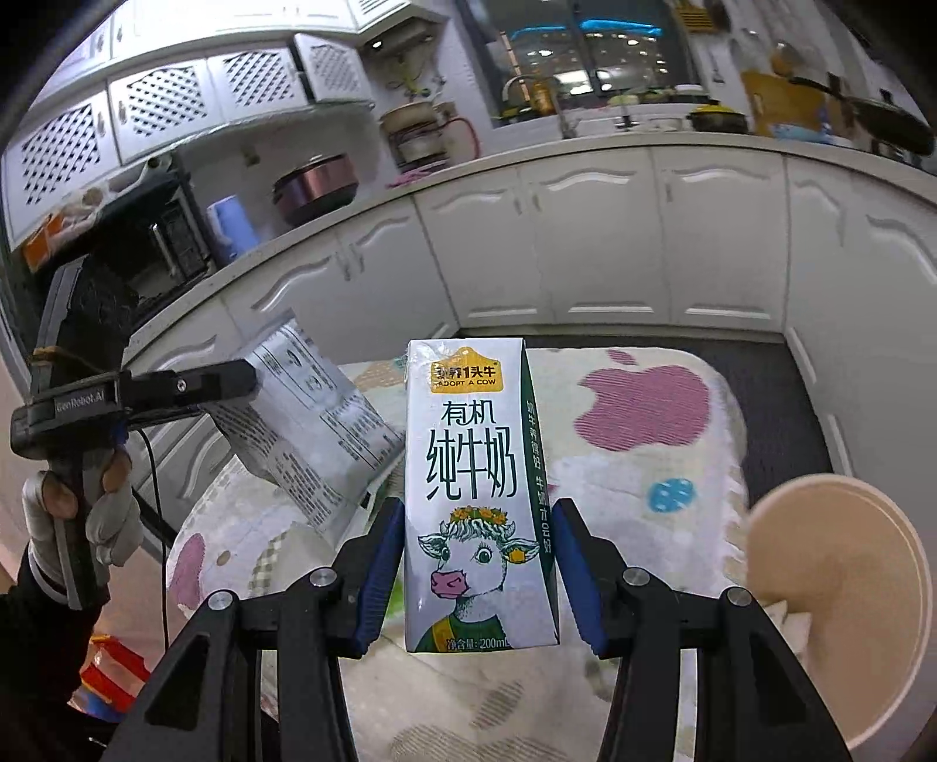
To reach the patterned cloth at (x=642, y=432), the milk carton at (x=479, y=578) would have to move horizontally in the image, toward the right.
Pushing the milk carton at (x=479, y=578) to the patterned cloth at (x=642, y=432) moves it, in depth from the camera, farther
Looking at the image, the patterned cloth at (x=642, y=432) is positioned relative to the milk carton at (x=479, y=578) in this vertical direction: up.
